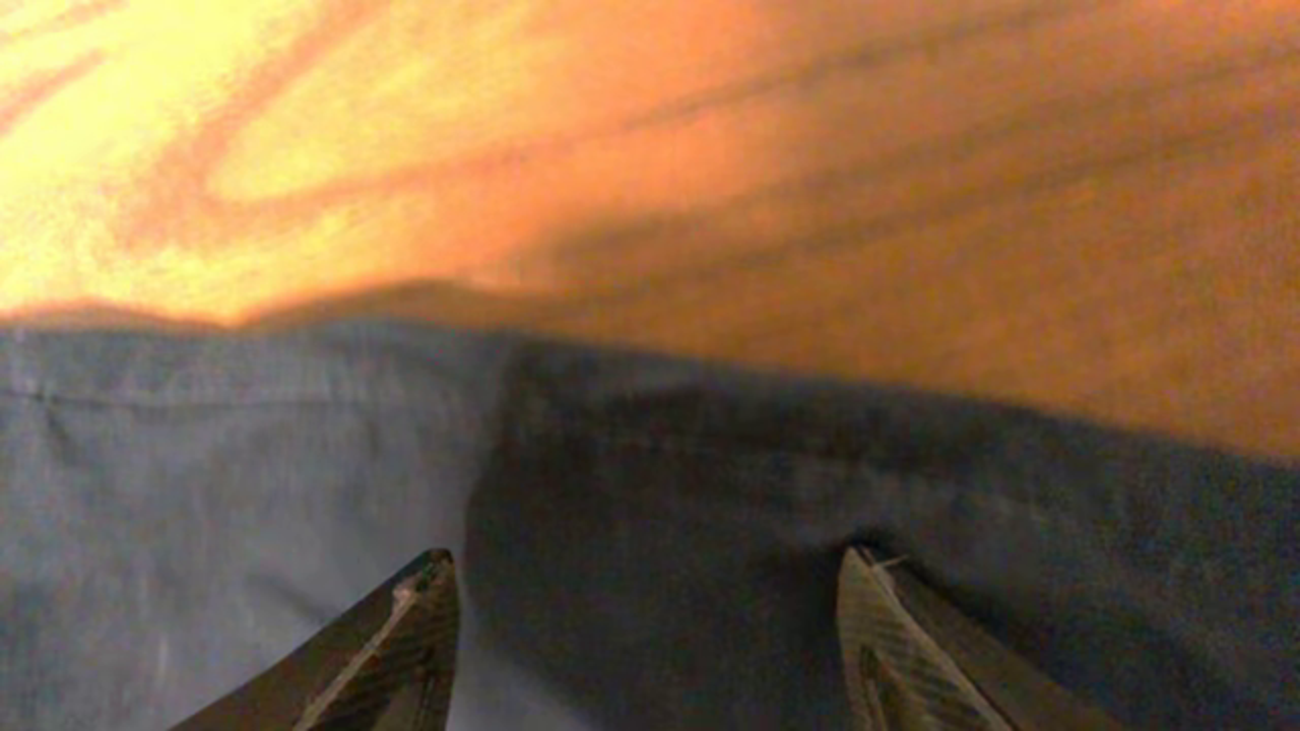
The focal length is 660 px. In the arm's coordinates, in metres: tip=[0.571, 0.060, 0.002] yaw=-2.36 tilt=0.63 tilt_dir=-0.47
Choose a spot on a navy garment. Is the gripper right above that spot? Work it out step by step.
Navy garment: pixel (646, 490)
Spot straight below the gripper: (659, 590)
Offset right in the picture: about -0.002 m
Offset up in the picture: about 0.016 m
Picture right, in the arm's axes = (cos(yaw), sin(yaw)) = (cos(-2.36), sin(-2.36)) = (-0.710, -0.704)
Picture up, in the arm's axes = (-sin(yaw), cos(yaw)) = (0.704, -0.710)
Move = offset right * picture right + offset up * picture up = -0.002 * (-0.710, -0.704) + 0.016 * (0.704, -0.710) = (0.013, -0.010) m
Target = tip + move = (0.571, 0.060) + (0.013, -0.010) = (0.584, 0.050) m
Length of the move = sqrt(0.013^2 + (-0.010)^2) = 0.016 m
Lined up (within 0.02 m)? 0.016 < 0.02, so yes
